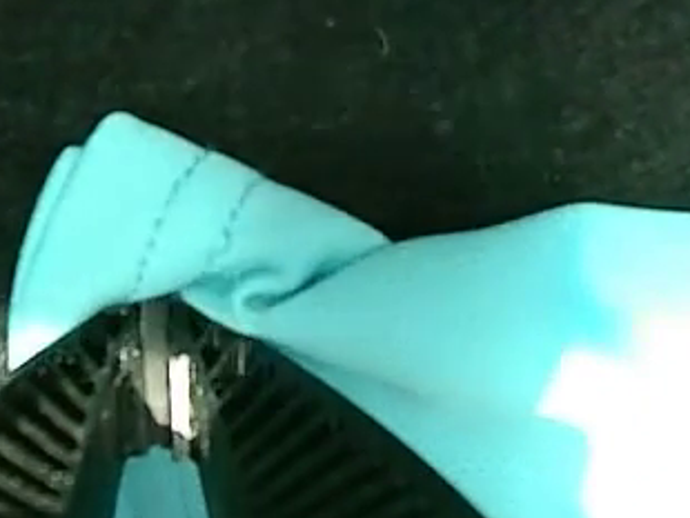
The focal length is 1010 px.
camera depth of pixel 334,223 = 12.7 centimeters
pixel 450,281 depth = 13.2 centimeters
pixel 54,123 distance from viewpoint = 11.8 centimeters
